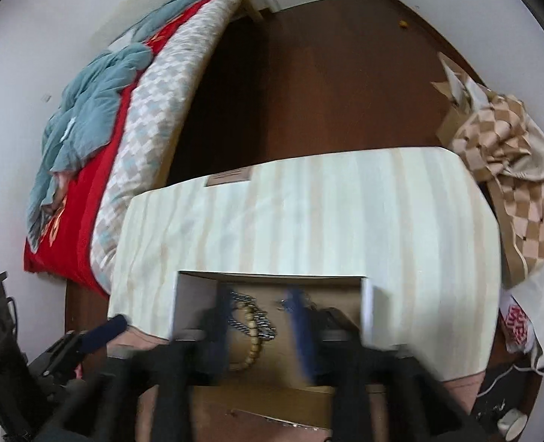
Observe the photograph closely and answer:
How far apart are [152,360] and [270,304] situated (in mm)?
173

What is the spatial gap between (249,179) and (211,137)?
34.52 inches

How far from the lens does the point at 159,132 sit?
0.477 metres

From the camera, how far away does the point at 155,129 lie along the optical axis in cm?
47.3

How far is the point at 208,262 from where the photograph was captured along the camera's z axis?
0.278 metres

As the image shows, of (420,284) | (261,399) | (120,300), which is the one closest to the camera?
(420,284)

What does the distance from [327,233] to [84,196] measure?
0.549m

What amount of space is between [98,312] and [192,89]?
143.3 cm

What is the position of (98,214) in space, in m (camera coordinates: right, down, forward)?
(-0.367, -0.018, 0.394)

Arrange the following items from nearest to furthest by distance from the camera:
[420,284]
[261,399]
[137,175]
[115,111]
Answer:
[420,284] < [261,399] < [137,175] < [115,111]

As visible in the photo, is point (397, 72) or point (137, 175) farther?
point (397, 72)

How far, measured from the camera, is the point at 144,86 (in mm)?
536

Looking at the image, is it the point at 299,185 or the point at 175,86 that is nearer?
the point at 299,185

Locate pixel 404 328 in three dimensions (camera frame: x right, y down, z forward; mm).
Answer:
(122, 96, 170)

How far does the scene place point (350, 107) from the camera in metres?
0.791

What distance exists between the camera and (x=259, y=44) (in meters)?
1.214

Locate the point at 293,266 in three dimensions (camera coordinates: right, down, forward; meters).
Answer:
(0.022, 0.047, 0.235)

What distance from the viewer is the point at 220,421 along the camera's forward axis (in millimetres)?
201

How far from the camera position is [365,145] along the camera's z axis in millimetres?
722

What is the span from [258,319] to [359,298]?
0.343 feet

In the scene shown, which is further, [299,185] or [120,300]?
[120,300]

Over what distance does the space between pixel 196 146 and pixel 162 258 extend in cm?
89.5

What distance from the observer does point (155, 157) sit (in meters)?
0.471
